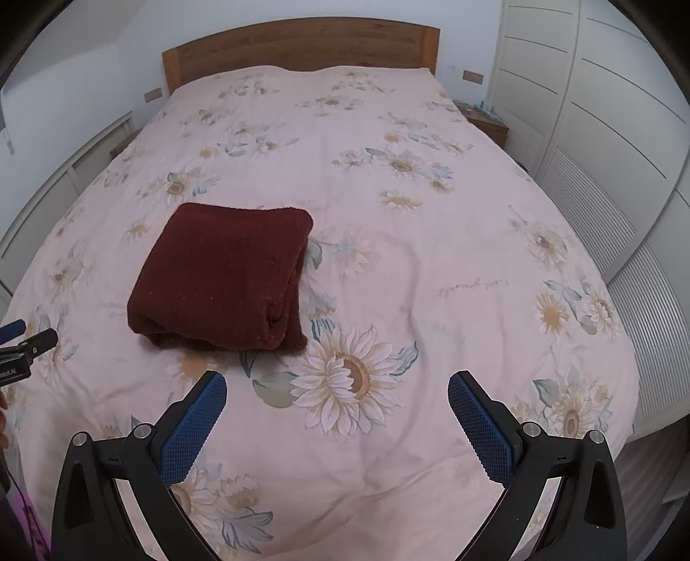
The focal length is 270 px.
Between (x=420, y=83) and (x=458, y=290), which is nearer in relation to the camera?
(x=458, y=290)

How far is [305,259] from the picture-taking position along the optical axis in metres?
0.403

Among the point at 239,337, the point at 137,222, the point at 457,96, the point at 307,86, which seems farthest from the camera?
the point at 457,96

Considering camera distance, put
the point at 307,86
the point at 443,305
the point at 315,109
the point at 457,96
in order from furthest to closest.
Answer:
the point at 457,96 > the point at 307,86 > the point at 315,109 > the point at 443,305

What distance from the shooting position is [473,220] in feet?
1.522

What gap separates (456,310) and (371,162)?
42.0 cm

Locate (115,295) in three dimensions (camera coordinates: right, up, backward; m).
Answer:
(-0.409, -0.001, -0.356)

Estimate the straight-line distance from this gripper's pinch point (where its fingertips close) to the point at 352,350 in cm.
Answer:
19.7

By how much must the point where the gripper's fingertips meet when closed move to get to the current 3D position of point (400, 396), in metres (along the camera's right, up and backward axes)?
(0.069, -0.082, -0.161)

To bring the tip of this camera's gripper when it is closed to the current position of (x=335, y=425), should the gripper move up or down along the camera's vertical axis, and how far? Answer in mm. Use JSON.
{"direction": "down", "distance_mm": 109}

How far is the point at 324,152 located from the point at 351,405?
592 mm

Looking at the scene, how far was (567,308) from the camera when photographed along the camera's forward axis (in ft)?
1.170

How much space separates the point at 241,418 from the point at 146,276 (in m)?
0.225

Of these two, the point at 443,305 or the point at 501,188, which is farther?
the point at 501,188

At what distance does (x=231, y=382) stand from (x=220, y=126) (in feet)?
3.119

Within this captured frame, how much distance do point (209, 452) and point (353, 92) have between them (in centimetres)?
134.3

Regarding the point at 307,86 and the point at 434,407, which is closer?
the point at 434,407

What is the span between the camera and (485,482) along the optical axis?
0.218m

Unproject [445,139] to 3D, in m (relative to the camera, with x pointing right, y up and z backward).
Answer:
(0.349, 0.516, -0.726)

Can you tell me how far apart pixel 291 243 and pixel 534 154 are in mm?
1675

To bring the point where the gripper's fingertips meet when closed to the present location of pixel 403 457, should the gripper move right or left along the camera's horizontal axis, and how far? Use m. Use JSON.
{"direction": "right", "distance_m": 0.069}

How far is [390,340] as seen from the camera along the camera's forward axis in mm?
331

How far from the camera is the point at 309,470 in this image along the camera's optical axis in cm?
24.2

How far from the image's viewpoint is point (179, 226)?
34.5 centimetres

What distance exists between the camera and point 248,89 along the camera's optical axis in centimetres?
92.4

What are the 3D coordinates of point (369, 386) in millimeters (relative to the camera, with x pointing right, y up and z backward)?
(34, -108, -297)

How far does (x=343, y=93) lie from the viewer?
958 mm
